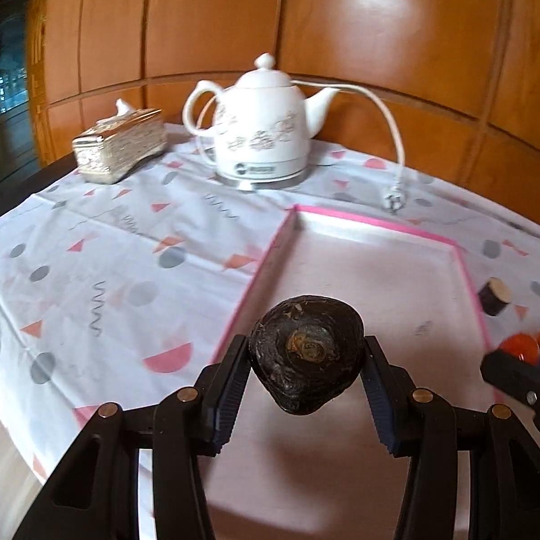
**What should the robot do to move the dark fuzzy fruit @ [306, 345] to where the white kettle @ [264, 119] is? Give the distances along the camera's left/right, up/down and forward/back.**
left by 0.051 metres; up by 0.223 metres; forward by 0.222 metres

**Compared with 0.03 metres, is the dark fuzzy fruit @ [306, 345] narrower? Write 1 for yes and 0 for no.**
0

**In comparison to the pink-rimmed tray @ [317, 475], how is the white kettle placed relative to the camera: closer or farther?**
farther

